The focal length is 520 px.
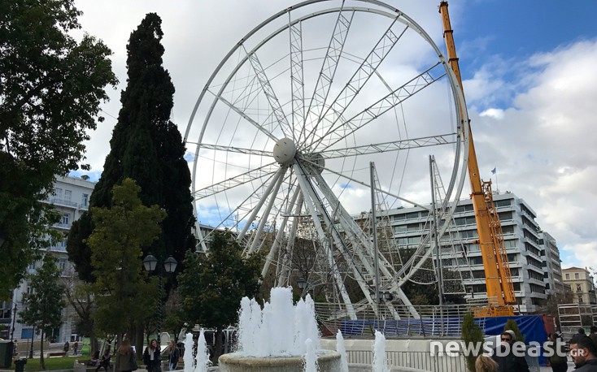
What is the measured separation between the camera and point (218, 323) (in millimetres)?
21820

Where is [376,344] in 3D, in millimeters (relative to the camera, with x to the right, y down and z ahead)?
(1662, 3366, 11056)

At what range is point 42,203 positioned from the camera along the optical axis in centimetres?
1523

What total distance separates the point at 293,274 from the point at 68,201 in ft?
110

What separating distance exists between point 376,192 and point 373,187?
9.07 ft

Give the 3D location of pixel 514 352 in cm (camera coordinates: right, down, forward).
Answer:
(296, 228, 716)

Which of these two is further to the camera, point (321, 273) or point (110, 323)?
point (321, 273)

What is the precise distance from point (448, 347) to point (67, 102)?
12.8 metres

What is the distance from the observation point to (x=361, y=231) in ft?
92.8

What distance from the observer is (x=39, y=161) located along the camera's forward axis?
584 inches

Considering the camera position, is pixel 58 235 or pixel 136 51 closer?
pixel 58 235

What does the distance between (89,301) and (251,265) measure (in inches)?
604

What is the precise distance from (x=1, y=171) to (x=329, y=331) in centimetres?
1558

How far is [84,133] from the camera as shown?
1547 cm

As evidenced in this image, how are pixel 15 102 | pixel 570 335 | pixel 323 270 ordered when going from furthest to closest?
1. pixel 323 270
2. pixel 570 335
3. pixel 15 102

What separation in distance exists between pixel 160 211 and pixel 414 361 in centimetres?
1060

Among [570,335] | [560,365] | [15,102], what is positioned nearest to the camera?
[560,365]

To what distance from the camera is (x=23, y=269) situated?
14977 mm

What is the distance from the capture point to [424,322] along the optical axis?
21.3 m

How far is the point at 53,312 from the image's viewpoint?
30.1 m

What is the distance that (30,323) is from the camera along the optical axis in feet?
103

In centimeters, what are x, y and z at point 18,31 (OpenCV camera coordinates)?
(-713, -394, 1329)

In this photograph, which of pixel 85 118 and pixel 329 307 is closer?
pixel 85 118
